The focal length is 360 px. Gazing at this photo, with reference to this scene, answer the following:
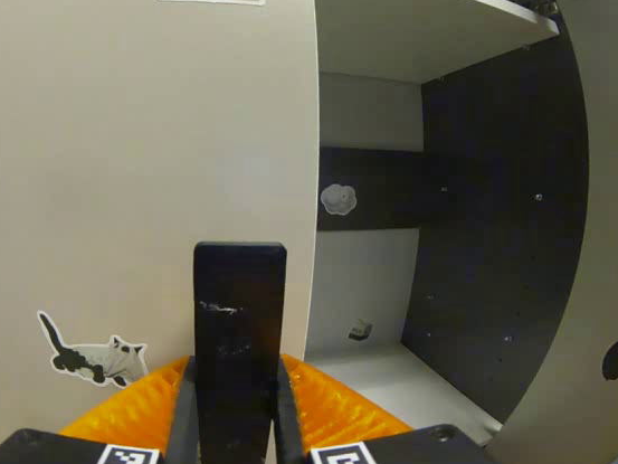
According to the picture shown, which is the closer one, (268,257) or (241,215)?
(268,257)

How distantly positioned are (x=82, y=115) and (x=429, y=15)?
273mm

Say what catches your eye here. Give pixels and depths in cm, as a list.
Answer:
- shelf (414, 6): 22.0 cm

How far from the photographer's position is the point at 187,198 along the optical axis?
0.436 ft

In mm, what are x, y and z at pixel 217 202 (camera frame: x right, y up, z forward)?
(-36, 13, 137)

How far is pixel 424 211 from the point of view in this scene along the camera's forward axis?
499mm

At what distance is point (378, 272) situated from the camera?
0.516 meters

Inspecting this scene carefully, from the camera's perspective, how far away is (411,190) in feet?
1.632

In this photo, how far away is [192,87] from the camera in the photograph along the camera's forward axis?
0.410 ft

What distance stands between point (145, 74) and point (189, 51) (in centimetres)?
2.1

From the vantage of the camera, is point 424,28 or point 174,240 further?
point 424,28

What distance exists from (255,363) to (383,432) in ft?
0.180

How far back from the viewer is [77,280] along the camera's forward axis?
0.127 metres

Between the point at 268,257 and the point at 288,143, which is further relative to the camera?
the point at 288,143

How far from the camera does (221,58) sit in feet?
0.412

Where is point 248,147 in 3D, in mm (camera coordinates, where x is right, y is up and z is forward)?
(-23, 38, 136)

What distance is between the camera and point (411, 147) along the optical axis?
1.597ft

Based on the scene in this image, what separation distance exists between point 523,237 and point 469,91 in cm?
19.6
